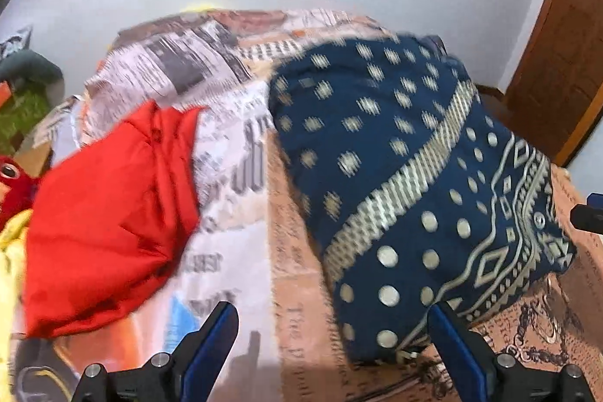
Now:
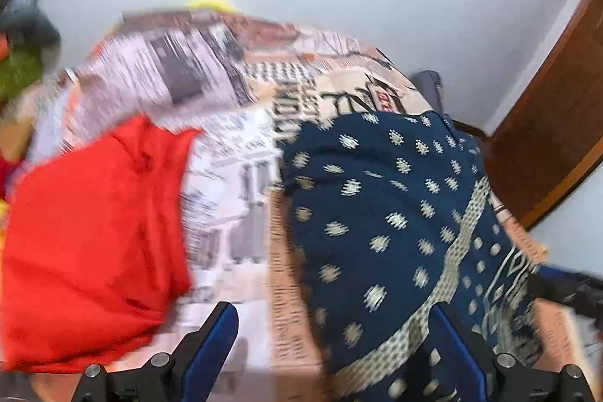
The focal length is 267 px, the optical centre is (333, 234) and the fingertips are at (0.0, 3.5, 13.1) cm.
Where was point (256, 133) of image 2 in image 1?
[253, 95]
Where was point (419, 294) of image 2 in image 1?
[399, 160]
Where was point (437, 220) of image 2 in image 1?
[417, 109]
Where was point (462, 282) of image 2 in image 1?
[456, 162]
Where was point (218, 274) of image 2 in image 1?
[222, 205]
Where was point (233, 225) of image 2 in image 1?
[236, 165]
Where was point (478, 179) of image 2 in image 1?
[461, 81]
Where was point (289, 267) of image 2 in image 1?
[287, 190]
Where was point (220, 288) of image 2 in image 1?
[223, 218]
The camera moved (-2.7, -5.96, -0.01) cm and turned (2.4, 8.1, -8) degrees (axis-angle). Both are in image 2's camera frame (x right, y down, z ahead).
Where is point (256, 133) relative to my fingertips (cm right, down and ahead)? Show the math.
Same point in image 1: (253, 95)
Lens distortion: too large to triangulate
Estimated depth ≈ 29.0 cm
Right of the camera ≈ -9.2 cm
Down from the camera ≈ -11.9 cm
From the fingertips = (right, down, depth) - fingertips = (-9.2, -11.9, 29.0) - (0.0, 3.5, 13.1) = (-9.2, -15.4, 15.9) cm
Between the fingers? no
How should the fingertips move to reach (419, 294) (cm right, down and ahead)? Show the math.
Same point in image 1: (399, 160)
Lens distortion: small
Corrected for the turn = (399, 160) rotated by (-2.4, -8.1, 8) degrees = (368, 181)
Disparity in y = 181 - 294 = -113 px
Pixels from centre = 181 - 234 = -53 px
Depth = (focal length * move down - pixels from centre * move ahead) / disparity = (267 * (-5.96) - (-53) * (-0.01)) / (-113) = (-1591.32 - 0.53) / (-113) = -1591.85 / (-113) = 14.1 cm
Right of the camera ≈ 4.8 cm
Down from the camera ≈ 3.4 cm
From the fingertips = (right, down, depth) - fingertips = (4.8, 3.4, 14.1) - (0.0, 3.5, 13.1) = (4.8, -0.1, 1.0) cm
Between the fingers? maybe
